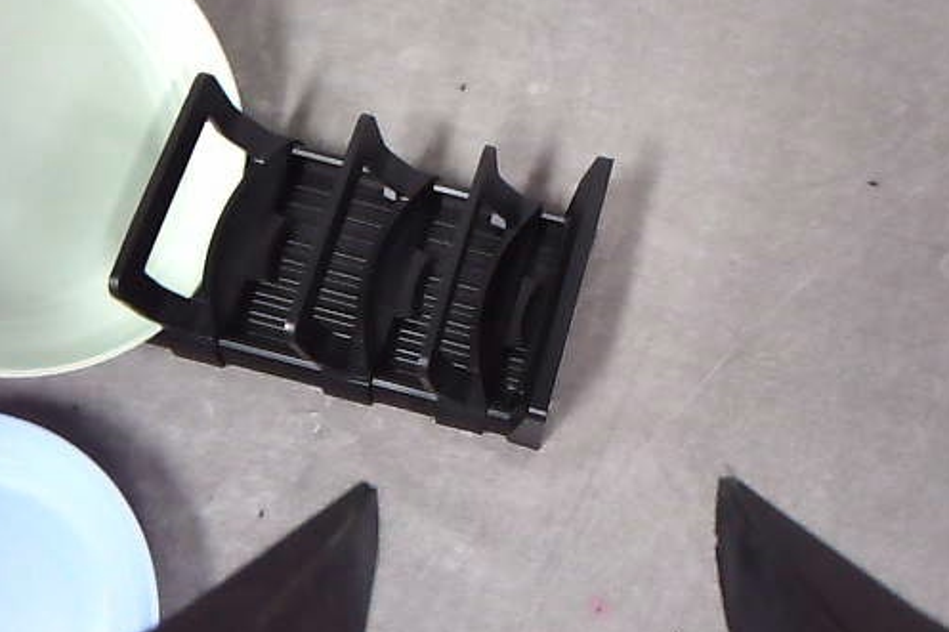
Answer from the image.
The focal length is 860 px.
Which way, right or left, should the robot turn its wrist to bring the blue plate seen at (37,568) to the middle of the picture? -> left
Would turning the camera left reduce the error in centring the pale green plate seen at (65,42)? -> yes
